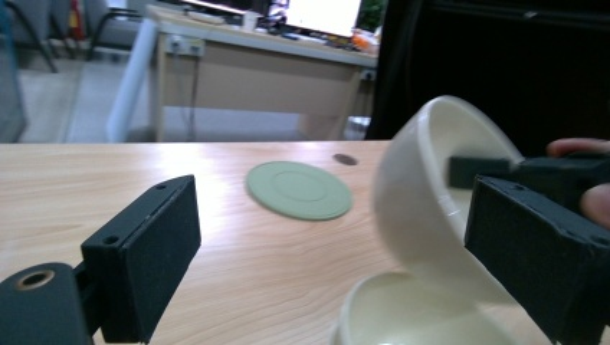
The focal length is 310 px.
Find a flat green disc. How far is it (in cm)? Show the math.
Location: (299, 190)
Edge pixels: (247, 179), (352, 202)
Apparent span = √((352 − 247)² + (202 − 179)²) = 107 px
True span ≈ 15.7 cm
Distance from the camera = focal length × true span ÷ apparent span = 310 × 15.7 ÷ 107 = 45.5 cm
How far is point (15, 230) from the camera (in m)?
0.28
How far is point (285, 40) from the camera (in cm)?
159.4
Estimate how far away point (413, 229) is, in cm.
19.5
